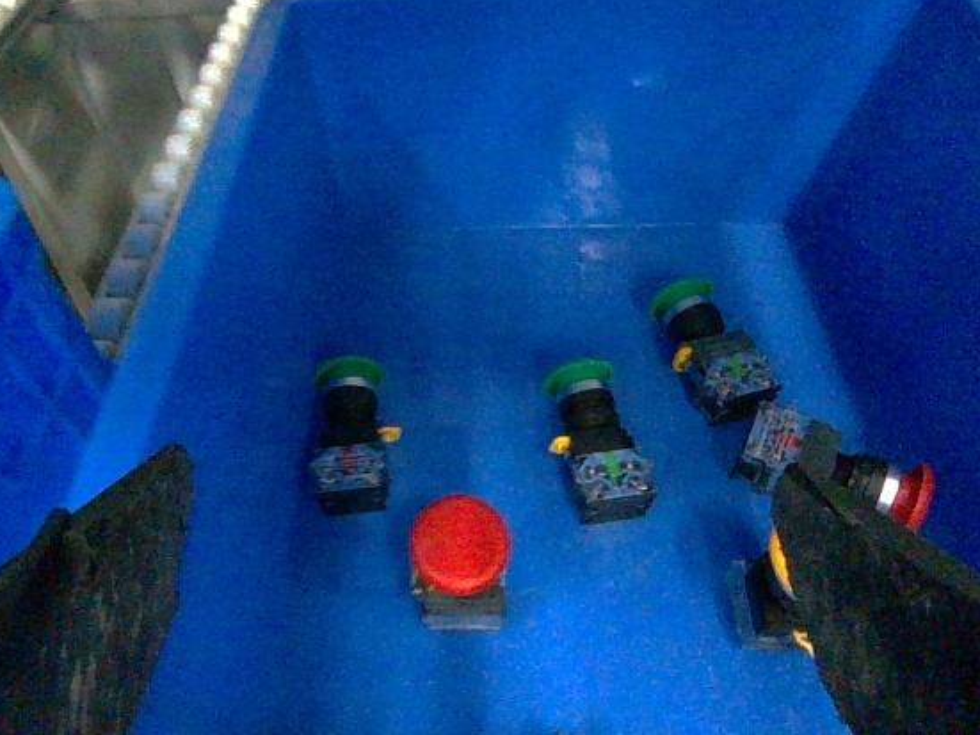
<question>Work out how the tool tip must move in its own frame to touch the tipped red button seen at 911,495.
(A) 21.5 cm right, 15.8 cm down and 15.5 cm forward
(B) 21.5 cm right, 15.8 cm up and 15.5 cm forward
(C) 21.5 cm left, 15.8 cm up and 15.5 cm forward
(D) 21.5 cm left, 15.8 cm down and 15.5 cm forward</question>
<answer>A</answer>
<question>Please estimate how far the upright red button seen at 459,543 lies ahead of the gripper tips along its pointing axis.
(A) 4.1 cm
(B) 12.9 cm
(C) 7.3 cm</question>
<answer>B</answer>
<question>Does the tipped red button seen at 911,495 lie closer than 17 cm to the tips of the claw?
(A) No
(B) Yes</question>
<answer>A</answer>
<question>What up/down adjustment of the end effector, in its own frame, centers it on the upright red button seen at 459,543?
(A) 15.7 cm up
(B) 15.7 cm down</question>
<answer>B</answer>
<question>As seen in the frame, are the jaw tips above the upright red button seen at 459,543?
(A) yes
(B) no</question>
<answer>A</answer>
